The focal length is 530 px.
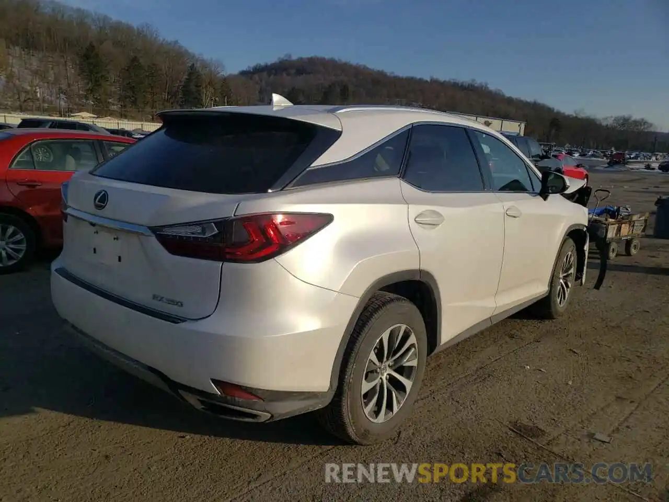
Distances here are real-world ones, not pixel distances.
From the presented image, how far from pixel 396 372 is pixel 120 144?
561cm

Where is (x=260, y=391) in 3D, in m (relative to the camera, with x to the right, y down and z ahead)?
(-0.33, 0.63, 2.39)

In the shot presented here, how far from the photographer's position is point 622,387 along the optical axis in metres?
3.89

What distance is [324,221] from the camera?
2.48 m

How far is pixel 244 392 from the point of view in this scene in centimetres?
239

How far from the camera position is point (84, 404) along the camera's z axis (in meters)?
3.28

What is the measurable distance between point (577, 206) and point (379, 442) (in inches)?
134

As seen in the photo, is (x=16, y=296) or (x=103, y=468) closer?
(x=103, y=468)

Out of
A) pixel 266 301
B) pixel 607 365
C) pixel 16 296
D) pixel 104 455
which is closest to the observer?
pixel 266 301

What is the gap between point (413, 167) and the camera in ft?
10.6

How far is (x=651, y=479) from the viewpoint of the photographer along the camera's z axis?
2.82 metres

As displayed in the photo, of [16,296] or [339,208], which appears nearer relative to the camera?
[339,208]

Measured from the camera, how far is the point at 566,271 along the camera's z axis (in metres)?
5.28

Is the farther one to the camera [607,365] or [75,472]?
[607,365]

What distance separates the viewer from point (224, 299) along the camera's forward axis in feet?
7.64

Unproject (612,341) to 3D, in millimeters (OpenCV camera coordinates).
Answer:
(2516, 815, 4836)

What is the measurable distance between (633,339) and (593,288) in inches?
69.3

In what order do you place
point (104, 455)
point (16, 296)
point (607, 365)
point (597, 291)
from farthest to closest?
1. point (597, 291)
2. point (16, 296)
3. point (607, 365)
4. point (104, 455)

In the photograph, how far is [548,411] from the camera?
349 cm

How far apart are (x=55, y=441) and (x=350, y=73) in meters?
40.7

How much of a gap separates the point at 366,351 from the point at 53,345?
2.67 metres

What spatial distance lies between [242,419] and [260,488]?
41 centimetres

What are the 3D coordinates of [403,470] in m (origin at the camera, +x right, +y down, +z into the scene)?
(0.36, 1.15, 2.81)
